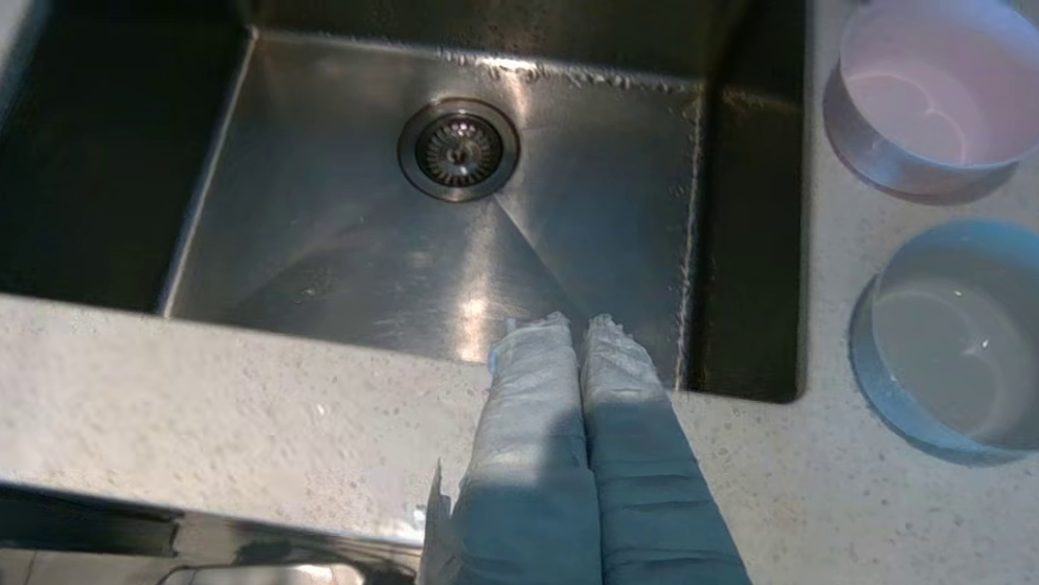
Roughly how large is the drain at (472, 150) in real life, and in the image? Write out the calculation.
Real span ~ 11.5 cm
Edges: (399, 150), (517, 150)
Span in the image = 517 - 399 = 118 px
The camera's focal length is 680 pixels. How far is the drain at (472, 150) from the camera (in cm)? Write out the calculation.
Depth = focal length * real span / span in the image = 680 * 11.5 / 118 = 66.3 cm
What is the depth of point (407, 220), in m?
0.638
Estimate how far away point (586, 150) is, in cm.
65.8
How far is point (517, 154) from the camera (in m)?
0.656
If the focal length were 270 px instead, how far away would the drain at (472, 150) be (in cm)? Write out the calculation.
Depth = focal length * real span / span in the image = 270 * 11.5 / 118 = 26.3 cm
